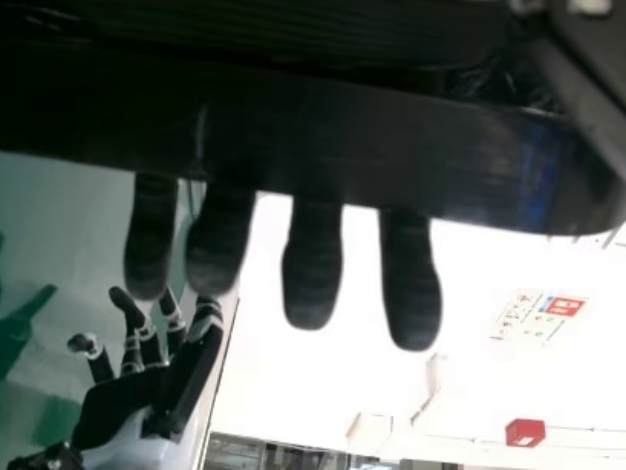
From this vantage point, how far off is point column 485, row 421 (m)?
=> 1.29 m.
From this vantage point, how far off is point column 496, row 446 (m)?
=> 1.31 m.
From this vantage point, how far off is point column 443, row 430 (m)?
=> 1.32 m.
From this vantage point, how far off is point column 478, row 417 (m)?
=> 1.29 m.
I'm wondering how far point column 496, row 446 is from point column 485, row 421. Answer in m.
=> 0.08 m.
